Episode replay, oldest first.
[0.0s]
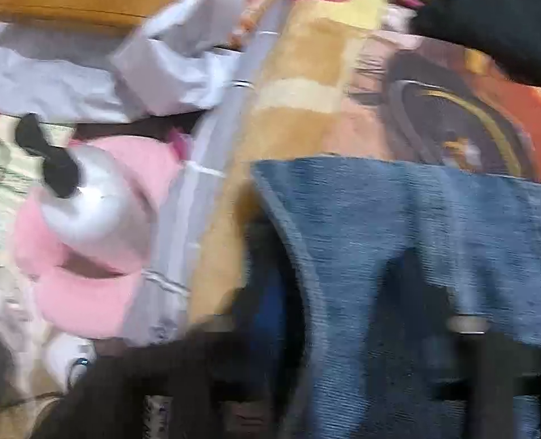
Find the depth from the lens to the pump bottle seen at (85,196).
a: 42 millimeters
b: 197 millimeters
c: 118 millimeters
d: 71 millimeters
b
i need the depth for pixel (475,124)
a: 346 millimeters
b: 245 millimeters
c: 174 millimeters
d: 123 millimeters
c
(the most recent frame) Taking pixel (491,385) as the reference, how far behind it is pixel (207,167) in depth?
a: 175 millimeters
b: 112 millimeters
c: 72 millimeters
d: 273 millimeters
a
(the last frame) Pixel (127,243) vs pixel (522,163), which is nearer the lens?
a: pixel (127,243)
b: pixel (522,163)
b
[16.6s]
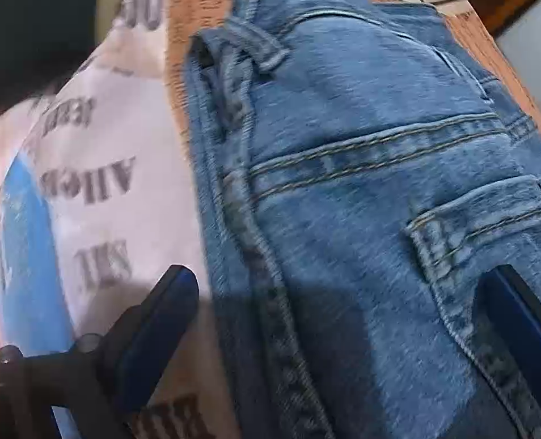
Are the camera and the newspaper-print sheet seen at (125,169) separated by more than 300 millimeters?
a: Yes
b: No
b
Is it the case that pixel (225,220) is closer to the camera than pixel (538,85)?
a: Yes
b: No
a
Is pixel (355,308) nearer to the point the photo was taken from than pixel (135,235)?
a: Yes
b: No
a
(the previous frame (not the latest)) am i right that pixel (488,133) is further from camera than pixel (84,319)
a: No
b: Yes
a
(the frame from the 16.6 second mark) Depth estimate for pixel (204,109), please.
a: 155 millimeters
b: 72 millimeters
a
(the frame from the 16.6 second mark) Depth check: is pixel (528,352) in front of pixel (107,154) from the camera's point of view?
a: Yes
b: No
a
